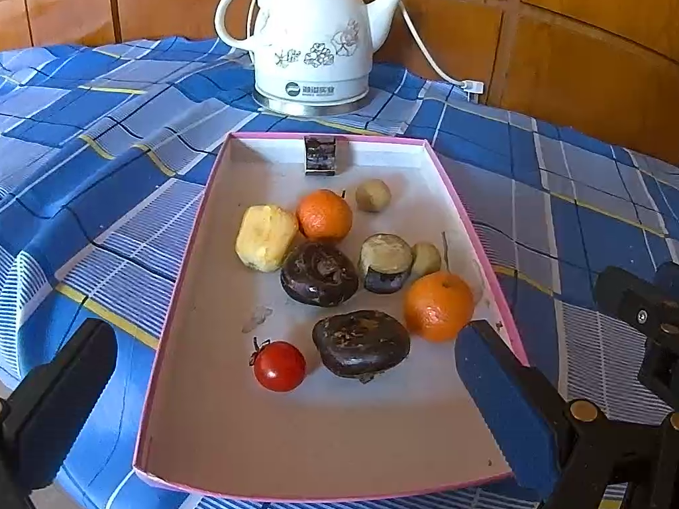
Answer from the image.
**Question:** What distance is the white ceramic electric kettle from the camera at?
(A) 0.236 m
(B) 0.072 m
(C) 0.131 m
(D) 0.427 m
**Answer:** (D)

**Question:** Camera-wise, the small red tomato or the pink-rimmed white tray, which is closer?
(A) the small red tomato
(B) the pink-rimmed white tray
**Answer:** (A)

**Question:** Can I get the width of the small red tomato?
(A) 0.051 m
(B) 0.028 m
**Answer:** (B)

